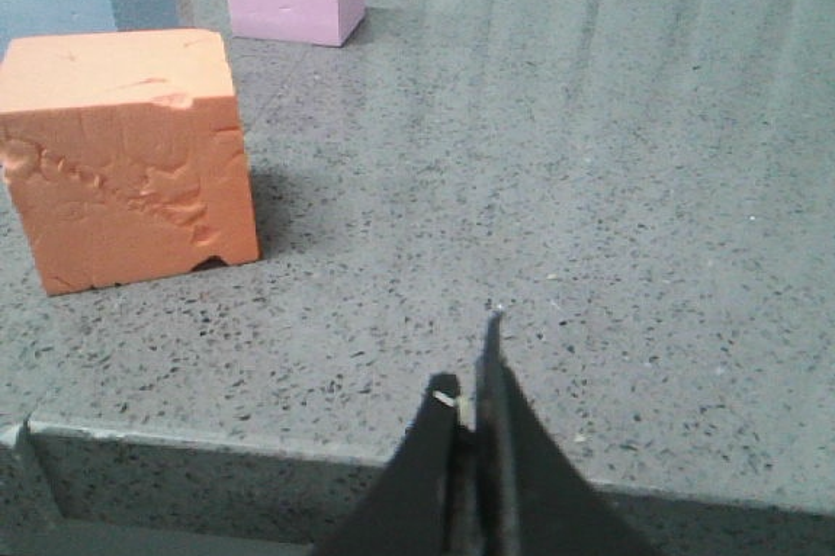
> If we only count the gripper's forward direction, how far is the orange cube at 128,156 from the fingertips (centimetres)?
9.9 centimetres
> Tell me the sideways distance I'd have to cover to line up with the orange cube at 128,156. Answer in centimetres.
9.7 centimetres left
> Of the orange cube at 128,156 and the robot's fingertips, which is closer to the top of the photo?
the orange cube at 128,156
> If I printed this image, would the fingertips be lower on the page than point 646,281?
yes
